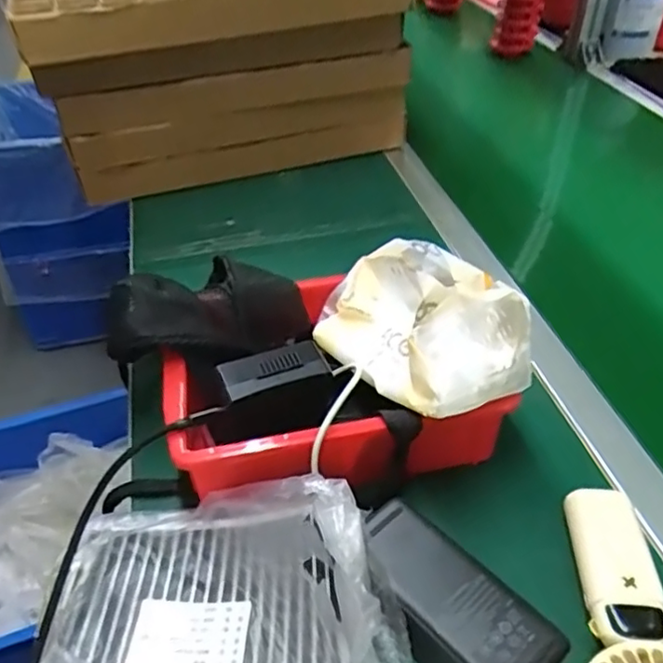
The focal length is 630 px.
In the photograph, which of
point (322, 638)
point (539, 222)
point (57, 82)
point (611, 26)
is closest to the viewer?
point (322, 638)

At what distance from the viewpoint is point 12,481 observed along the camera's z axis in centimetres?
115.0

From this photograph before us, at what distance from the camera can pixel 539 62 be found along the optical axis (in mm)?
1368

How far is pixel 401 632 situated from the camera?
0.342 m

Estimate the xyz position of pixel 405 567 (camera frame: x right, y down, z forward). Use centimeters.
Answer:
(4.3, 13.8, 36.9)

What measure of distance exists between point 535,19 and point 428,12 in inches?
20.99

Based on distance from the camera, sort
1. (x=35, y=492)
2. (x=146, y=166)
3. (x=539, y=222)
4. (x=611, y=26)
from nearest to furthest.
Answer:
(x=146, y=166) → (x=35, y=492) → (x=611, y=26) → (x=539, y=222)

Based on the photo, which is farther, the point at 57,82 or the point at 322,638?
the point at 57,82

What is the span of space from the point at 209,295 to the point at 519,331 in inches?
9.80

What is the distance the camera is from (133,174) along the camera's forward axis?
2.587ft

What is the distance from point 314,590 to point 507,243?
1.326 metres

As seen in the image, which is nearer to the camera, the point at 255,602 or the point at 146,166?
the point at 255,602

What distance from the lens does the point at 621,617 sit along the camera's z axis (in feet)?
1.185

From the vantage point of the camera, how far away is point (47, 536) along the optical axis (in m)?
0.969

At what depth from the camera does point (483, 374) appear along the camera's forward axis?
40.9 cm

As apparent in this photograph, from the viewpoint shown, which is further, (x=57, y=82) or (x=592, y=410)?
(x=57, y=82)

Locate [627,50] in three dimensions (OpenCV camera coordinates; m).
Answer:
(0.602, -0.572, 1.287)

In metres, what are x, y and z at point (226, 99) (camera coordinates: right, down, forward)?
(-0.130, -0.288, 0.782)

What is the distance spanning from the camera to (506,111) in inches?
59.58

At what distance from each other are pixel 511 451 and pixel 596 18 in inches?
44.60

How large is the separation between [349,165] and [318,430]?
0.579 m

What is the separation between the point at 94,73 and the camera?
0.672 metres

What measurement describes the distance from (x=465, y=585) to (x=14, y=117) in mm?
1492
